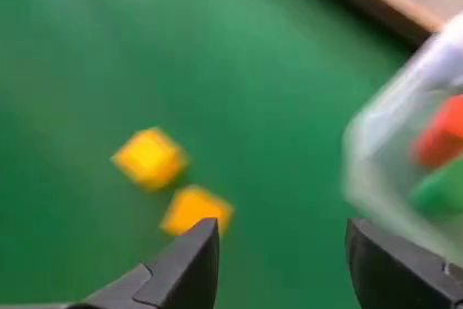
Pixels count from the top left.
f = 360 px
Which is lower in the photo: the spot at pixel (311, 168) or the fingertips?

the fingertips

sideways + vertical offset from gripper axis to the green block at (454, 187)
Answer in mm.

right by 129 millimeters / down by 43 millimeters

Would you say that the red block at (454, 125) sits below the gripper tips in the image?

no

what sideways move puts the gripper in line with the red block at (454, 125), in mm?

right by 109 millimeters

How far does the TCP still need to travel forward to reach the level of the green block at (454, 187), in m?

0.136 meters

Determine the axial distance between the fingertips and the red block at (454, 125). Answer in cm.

11.7 centimeters

